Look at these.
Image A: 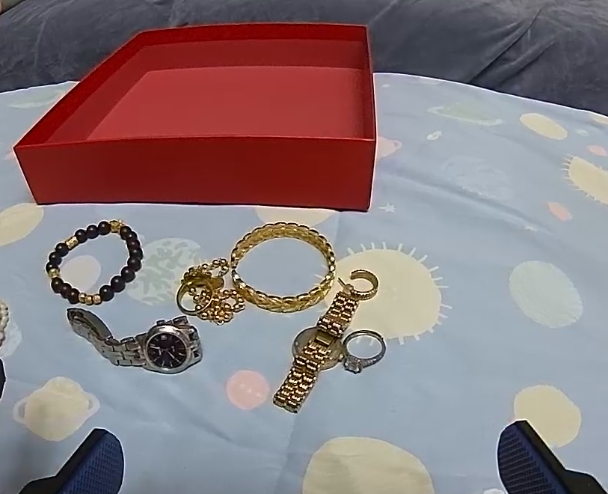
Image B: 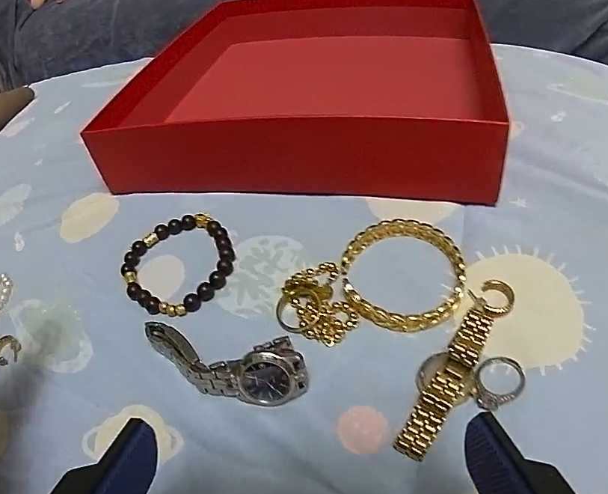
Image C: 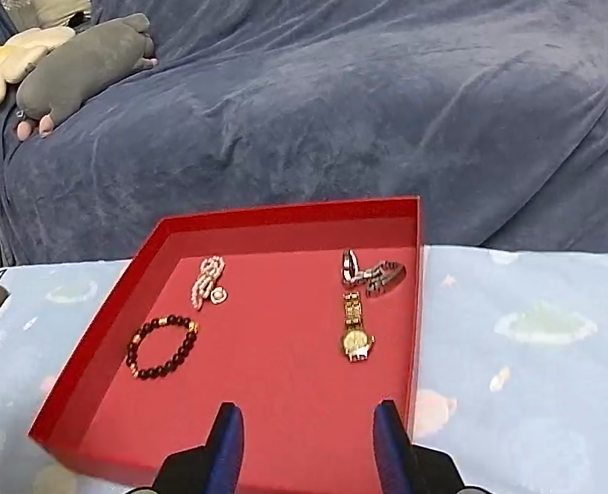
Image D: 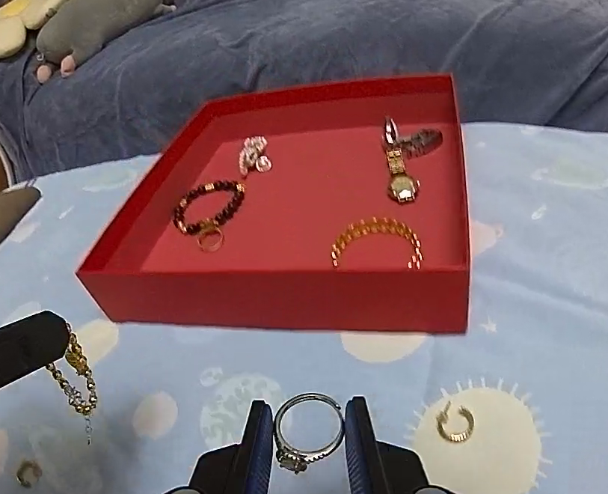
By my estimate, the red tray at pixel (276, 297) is 24.4 cm from the camera.
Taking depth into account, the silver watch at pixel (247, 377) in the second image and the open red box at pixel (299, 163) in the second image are 11.7 cm apart.
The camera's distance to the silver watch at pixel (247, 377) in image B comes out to 16.8 cm.
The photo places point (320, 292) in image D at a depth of 23.3 cm.
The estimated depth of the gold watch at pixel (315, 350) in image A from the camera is 20.6 cm.
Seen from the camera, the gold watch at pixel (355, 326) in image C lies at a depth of 32.1 cm.
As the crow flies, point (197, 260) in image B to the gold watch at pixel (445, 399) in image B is 13.8 cm.
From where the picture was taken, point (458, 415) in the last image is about 19.9 cm away.
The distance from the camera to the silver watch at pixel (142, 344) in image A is 19.8 cm.
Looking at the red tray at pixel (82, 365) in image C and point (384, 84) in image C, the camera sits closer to the red tray at pixel (82, 365) in image C.
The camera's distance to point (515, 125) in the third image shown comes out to 66.9 cm.
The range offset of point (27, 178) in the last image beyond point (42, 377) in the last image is 83.3 cm.
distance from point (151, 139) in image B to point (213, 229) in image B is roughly 6.5 cm
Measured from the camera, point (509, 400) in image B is 15.4 cm away.
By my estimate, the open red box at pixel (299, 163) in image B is 23.7 cm from the camera.
